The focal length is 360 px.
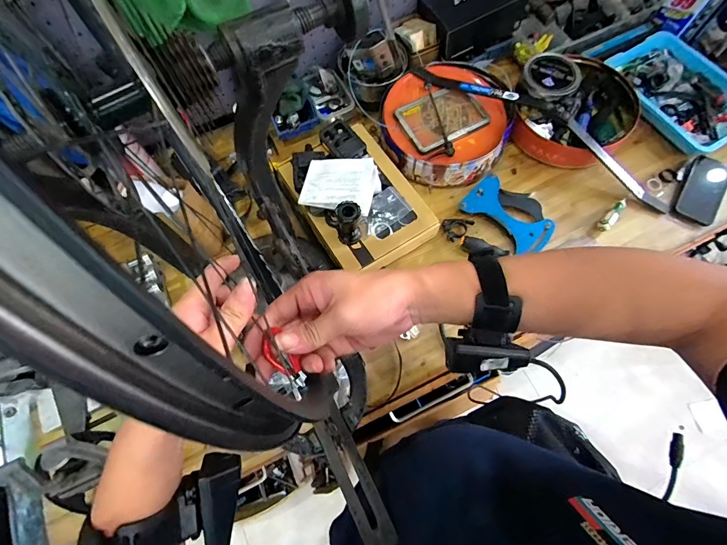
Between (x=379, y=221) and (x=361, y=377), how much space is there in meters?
0.452

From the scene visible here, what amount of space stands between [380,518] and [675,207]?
93.4 centimetres

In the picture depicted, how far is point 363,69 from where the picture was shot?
0.877 m

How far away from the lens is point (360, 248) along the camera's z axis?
2.405ft

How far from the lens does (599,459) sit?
1.394ft

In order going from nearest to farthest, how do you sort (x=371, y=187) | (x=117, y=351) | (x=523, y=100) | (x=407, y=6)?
(x=117, y=351) < (x=371, y=187) < (x=523, y=100) < (x=407, y=6)

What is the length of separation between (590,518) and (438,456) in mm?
156

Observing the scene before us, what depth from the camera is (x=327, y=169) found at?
29.55 inches

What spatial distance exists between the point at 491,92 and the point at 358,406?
2.434ft

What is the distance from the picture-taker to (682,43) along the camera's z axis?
36.74 inches

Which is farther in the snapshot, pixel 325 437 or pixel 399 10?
pixel 399 10

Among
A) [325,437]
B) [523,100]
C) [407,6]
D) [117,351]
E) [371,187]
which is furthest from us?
[407,6]

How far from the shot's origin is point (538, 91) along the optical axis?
31.56 inches

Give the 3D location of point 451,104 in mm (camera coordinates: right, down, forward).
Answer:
(202, -383, 830)

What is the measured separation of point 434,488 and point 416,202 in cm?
55.6

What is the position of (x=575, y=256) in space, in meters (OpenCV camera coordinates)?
(0.168, -0.013, 0.288)

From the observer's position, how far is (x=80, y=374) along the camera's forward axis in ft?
0.281

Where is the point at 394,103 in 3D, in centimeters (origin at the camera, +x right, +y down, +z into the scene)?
(7.0, -38.1, 81.8)

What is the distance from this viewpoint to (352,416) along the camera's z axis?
0.340 metres

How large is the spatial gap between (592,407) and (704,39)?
1112 millimetres

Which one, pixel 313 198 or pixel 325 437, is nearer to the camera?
pixel 325 437

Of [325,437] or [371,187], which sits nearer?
[325,437]

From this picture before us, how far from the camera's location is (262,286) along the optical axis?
0.508m
